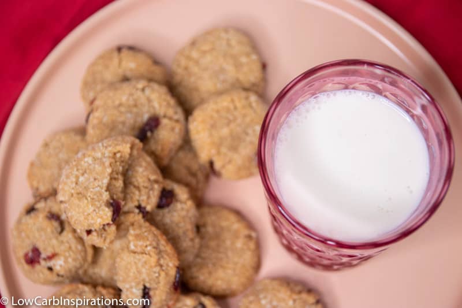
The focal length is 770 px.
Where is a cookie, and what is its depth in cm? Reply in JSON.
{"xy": [97, 188], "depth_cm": 35.6}
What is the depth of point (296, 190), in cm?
35.1
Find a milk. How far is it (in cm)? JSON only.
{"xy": [350, 165], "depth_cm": 35.0}
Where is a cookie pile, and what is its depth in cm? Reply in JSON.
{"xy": [153, 183], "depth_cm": 37.3}
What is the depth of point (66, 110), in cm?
42.7
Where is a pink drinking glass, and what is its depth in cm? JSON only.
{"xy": [364, 82], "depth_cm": 36.1}
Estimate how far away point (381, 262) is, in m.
0.400
